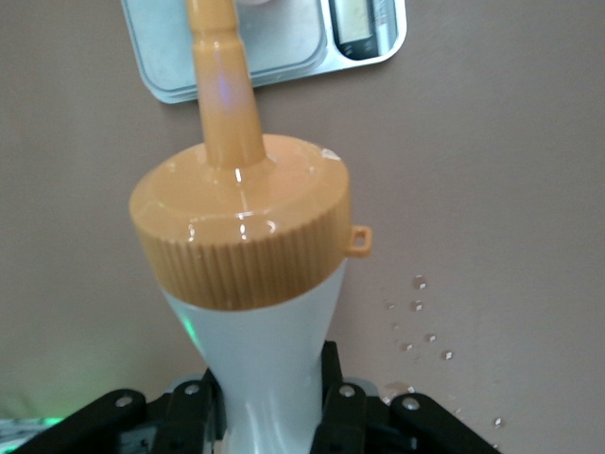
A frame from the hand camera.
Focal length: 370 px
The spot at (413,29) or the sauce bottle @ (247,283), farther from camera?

the spot at (413,29)

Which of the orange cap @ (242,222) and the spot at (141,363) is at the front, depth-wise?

the orange cap @ (242,222)

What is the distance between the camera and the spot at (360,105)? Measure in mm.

about 296 mm

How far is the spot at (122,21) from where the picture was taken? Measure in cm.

about 30.6 cm

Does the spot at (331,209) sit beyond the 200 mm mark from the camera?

no

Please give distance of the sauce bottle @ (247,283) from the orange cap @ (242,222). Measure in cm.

about 1.4 cm

